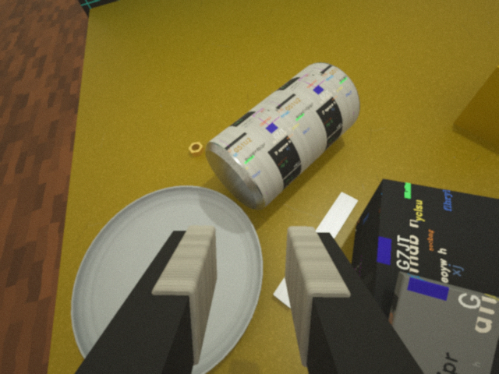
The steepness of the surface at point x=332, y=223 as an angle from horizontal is 0°.
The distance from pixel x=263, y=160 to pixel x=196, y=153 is 10.5 cm.
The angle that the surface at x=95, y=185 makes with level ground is 0°.
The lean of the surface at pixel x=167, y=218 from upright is 90°.
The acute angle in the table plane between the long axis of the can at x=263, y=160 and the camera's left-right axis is 43°.
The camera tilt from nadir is 32°.
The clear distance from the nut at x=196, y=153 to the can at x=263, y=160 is 3.9 cm.
